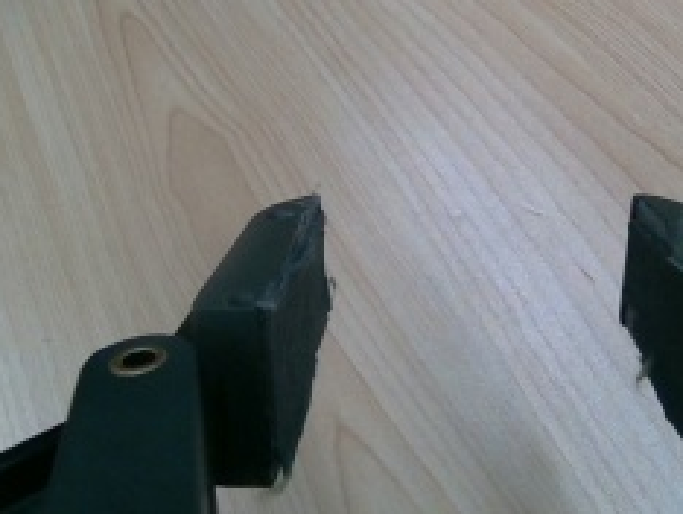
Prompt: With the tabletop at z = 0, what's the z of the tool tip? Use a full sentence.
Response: The fingertips are 0.070 meters off the tabletop.

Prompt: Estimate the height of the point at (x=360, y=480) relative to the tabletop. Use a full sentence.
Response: Relative to the tabletop, the height of the point at (x=360, y=480) is 0.000 meters.

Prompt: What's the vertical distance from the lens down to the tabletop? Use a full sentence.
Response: The lens's height over the tabletop is 0.172 meters.

